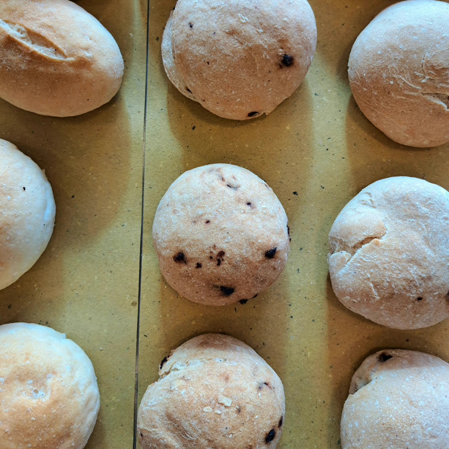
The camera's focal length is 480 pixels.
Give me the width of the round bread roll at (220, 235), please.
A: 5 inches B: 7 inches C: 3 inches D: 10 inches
C: 3 inches
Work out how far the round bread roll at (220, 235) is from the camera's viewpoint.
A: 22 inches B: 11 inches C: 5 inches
B: 11 inches
